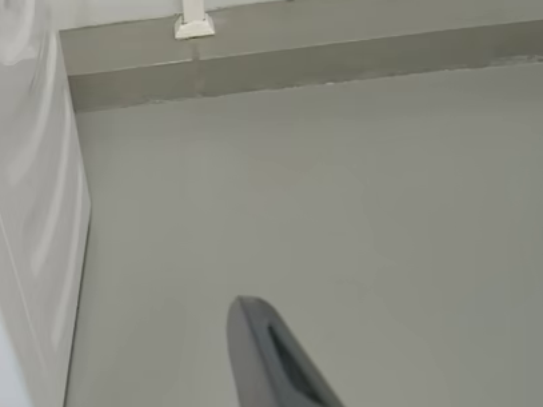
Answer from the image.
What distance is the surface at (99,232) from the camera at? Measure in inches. about 33.0 in
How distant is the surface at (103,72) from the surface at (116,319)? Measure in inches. about 20.3 in
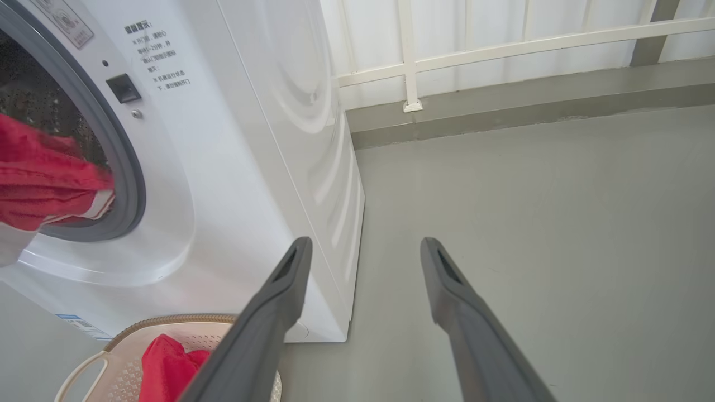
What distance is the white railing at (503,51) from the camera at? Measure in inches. about 35.1 in
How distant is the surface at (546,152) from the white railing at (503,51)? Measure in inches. about 14.9 in
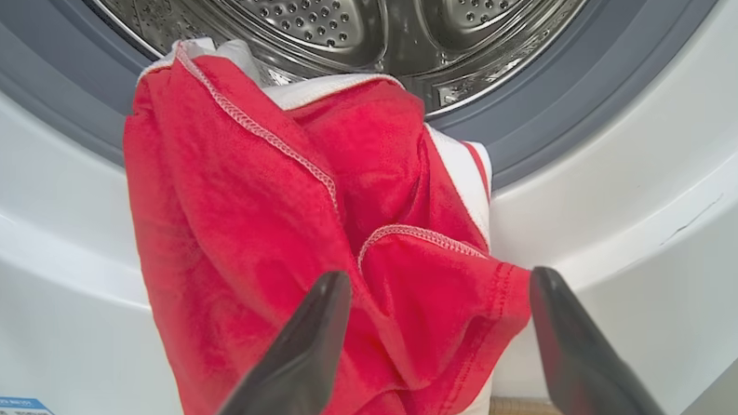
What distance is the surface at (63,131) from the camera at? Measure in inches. about 8.5 in
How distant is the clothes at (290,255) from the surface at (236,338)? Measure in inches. about 2.2 in
